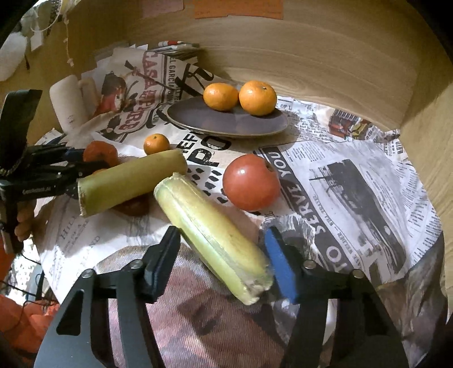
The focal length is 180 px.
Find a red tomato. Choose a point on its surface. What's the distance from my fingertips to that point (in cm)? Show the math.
Where the fingertips would meet: at (223, 235), depth ≈ 12.9 cm
Red tomato: at (251, 182), depth ≈ 13.4 cm
Forward = object depth - fingertip depth = 13.4 - 12.9 = 0.5 cm
Right of the fingertips ≈ 2.2 cm
Down from the fingertips ≈ -4.1 cm
Straight-line distance = √(forward² + right² + down²) = √(0.5² + 2.2² + (-4.1)²) = 4.7 cm
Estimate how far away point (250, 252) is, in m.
0.098
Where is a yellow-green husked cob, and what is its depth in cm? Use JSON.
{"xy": [212, 235], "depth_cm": 10.6}
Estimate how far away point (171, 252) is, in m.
0.093
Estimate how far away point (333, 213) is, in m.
0.155
